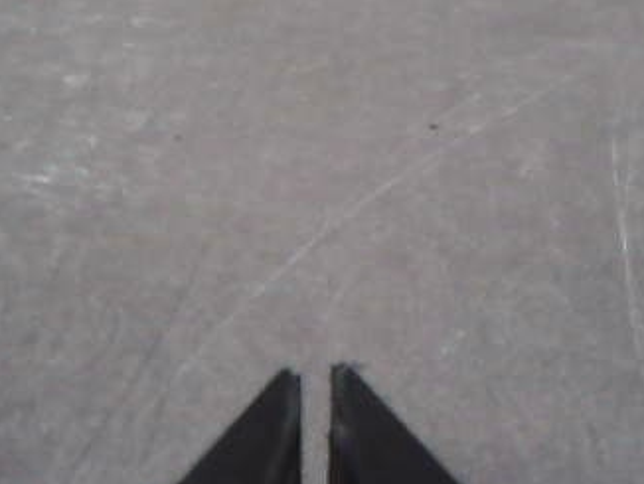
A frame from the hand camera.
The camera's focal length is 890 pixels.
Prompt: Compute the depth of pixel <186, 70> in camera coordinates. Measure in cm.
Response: 48.1

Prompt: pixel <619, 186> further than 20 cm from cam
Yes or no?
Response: Yes.

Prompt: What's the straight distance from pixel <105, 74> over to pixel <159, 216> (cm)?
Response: 13.3

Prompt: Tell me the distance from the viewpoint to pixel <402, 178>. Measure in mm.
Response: 415

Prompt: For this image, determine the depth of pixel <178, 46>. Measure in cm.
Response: 50.3

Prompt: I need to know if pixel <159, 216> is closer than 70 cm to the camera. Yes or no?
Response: Yes.

